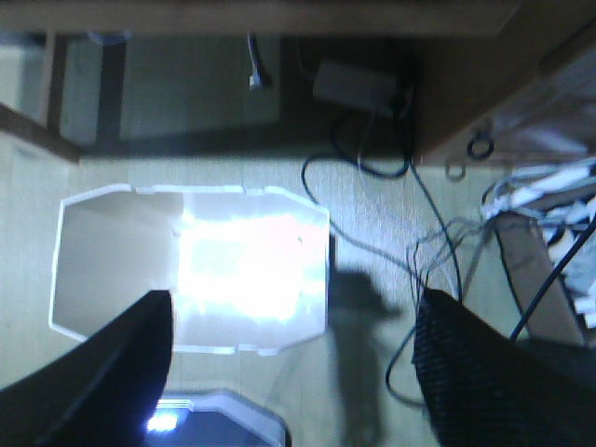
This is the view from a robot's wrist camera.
Query: what is distance between pixel (338, 282) and the bin at (191, 270)
Give it in cm.
Result: 31.9
Query: Checking: how far is the bin at (191, 270) from my camera right now? Give it in cm.
Result: 85.1
Query: What's the depth to pixel (338, 282)? Give it in cm.
Result: 99.3
Query: I'd like the distance from the camera to pixel (74, 175). Give it in cm.
Result: 100.4
Query: Measured from the camera, is pixel (580, 163) farther than pixel (101, 271)? (yes/no)
Result: Yes.
